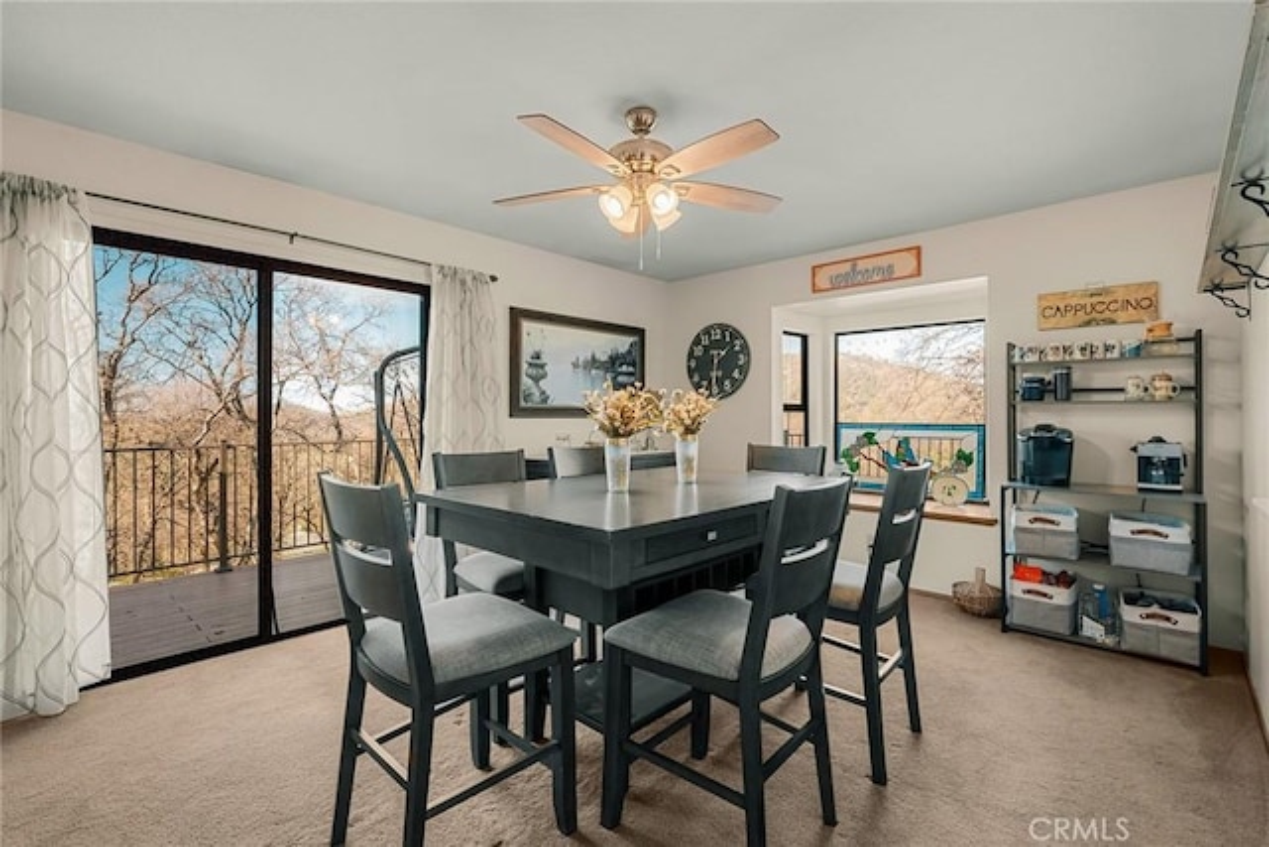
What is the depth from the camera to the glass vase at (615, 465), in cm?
225.6
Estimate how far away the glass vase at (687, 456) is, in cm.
253.1
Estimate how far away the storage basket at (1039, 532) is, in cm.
320.3
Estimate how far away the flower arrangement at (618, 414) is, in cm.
225.8
